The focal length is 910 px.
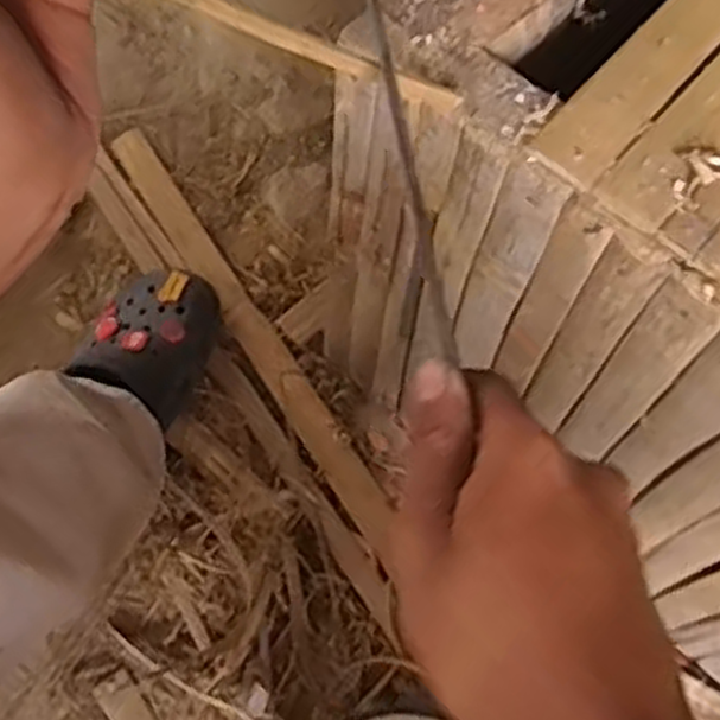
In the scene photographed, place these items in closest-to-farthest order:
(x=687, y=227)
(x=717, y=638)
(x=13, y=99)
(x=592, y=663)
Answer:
1. (x=13, y=99)
2. (x=592, y=663)
3. (x=687, y=227)
4. (x=717, y=638)

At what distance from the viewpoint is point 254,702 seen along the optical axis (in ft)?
2.456

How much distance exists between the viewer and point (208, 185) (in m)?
0.888

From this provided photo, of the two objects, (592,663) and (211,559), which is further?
(211,559)

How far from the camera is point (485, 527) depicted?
0.284 m

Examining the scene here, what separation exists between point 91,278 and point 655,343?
0.575 m

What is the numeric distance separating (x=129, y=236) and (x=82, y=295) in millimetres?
76

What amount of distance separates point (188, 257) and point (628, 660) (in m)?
0.670

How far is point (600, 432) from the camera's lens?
0.556 metres

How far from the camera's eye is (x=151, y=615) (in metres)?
0.767

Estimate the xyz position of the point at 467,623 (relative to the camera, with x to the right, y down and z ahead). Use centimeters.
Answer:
(2.8, 7.1, 27.7)

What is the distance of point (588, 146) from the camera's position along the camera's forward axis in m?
0.411

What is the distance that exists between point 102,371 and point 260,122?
327 mm

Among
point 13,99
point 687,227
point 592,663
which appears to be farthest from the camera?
point 687,227

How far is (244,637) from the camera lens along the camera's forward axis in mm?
758

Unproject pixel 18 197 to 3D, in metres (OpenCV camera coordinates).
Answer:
(-0.087, -0.041, 0.218)

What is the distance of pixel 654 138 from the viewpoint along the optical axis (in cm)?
41.3

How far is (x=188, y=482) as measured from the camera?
30.99 inches

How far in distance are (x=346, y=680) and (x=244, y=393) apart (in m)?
0.251

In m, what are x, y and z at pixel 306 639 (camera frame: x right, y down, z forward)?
(-0.047, 0.217, 0.769)

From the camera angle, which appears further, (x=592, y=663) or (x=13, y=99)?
(x=592, y=663)

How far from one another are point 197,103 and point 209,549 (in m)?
0.462
